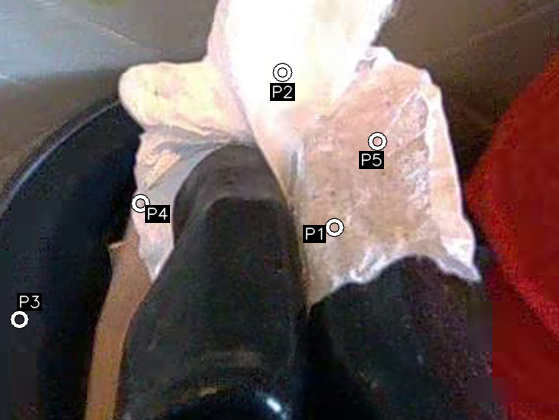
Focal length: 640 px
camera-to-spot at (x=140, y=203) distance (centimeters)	11.7
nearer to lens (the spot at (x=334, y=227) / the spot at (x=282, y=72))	spot at (x=334, y=227)
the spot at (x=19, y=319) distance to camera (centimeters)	39.6
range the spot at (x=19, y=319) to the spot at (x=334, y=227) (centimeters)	37.5
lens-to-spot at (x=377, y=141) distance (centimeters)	8.1
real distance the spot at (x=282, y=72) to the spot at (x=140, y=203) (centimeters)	3.9
